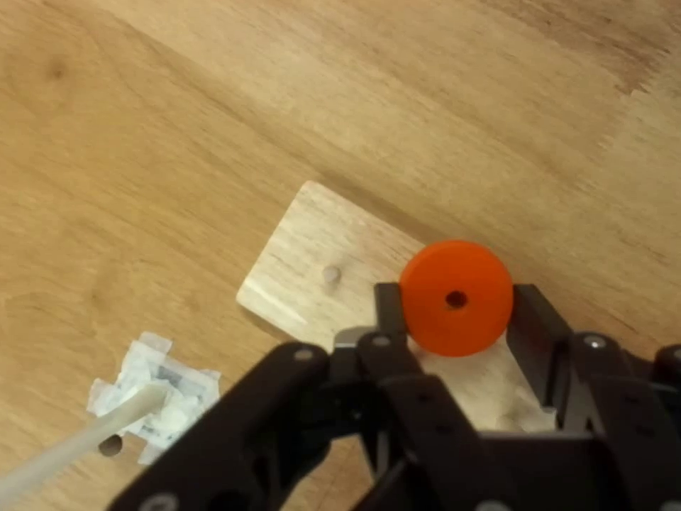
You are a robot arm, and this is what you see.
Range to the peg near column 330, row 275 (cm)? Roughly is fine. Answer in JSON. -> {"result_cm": 19}
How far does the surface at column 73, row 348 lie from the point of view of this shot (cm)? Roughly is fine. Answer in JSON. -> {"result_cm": 21}
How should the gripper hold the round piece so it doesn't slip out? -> Squeeze its sides firmly and evenly
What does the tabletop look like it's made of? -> It looks like it's made of light brown wood with a visible grain.
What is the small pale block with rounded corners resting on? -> The wooden tabletop
